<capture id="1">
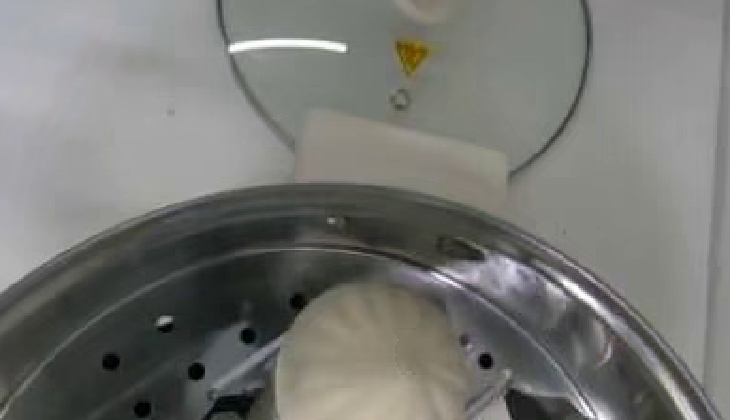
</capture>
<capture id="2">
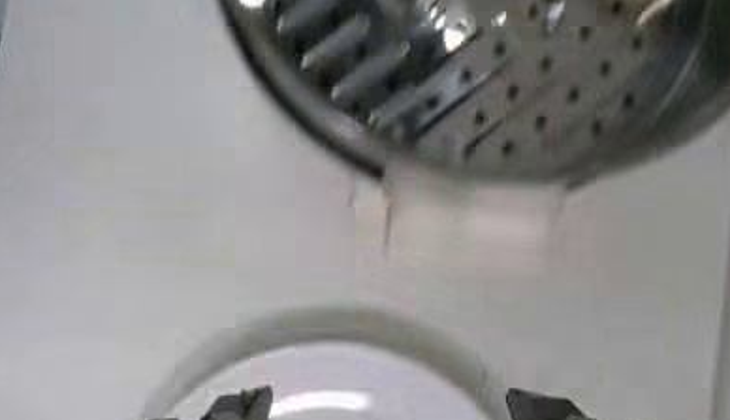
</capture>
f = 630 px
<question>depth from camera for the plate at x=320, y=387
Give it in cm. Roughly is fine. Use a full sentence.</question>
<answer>By my estimate, the plate at x=320, y=387 is 45 cm from the camera.</answer>
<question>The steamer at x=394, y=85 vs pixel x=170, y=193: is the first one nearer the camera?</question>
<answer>yes</answer>
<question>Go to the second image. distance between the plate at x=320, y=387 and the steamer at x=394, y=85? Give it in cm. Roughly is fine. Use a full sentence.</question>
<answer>As the crow flies, the plate at x=320, y=387 to the steamer at x=394, y=85 is 23 cm.</answer>
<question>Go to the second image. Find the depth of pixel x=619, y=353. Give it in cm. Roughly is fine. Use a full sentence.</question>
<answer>The range from the camera to pixel x=619, y=353 is 49 cm.</answer>
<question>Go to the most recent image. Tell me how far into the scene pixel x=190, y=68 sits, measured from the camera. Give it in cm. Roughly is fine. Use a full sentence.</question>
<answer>The camera depth at pixel x=190, y=68 is 48 cm.</answer>
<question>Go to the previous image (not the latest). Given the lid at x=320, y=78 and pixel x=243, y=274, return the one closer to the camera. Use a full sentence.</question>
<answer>Between the lid at x=320, y=78 and pixel x=243, y=274, the lens is nearest to pixel x=243, y=274.</answer>
